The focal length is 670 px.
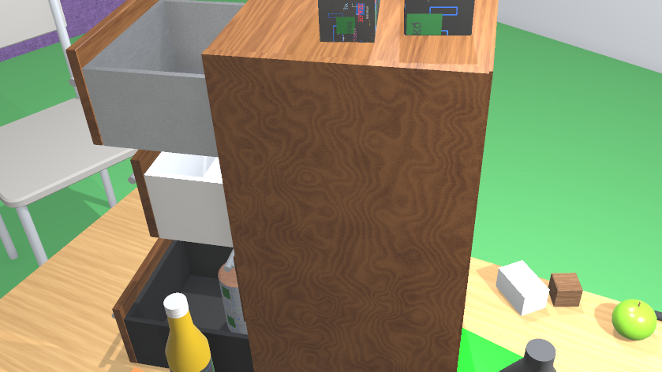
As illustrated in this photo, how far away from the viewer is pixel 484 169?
258.0 centimetres

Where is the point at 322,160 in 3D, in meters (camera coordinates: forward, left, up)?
(0.722, 0.009, 0.028)

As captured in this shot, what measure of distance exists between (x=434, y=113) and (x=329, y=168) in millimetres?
135

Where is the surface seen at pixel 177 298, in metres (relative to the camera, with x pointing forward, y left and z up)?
(0.881, 0.202, -0.148)

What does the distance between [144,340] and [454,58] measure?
0.666 metres

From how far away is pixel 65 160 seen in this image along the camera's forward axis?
1.901m

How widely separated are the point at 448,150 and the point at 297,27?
21.1cm

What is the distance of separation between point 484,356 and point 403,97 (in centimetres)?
57.8

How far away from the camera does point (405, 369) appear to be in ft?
2.946

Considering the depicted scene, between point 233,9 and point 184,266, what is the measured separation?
0.504 m

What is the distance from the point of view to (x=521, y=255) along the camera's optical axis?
2.182m

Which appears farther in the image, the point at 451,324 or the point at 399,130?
the point at 451,324

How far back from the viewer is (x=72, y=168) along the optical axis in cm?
186.8

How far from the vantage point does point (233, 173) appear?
0.761 meters

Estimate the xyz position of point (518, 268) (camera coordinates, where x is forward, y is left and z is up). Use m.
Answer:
(1.167, -0.329, -0.144)

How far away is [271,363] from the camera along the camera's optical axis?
957 mm

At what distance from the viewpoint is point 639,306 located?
3.486 ft

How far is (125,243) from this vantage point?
4.351 feet

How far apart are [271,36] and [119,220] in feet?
2.664
